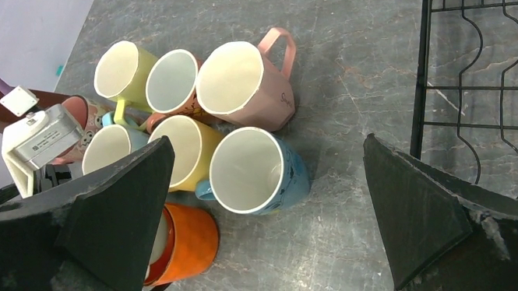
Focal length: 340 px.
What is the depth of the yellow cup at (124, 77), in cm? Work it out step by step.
Real size ≈ 11.3 cm
Endpoints: (120, 125), (128, 41)
Apparent size = √((128 - 120)² + (125 - 41)²) = 84 px
Depth = focal length × real size / apparent size = 340 × 11.3 / 84 = 45.7 cm
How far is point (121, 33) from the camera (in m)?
0.664
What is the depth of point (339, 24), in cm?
43.9
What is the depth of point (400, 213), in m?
0.106
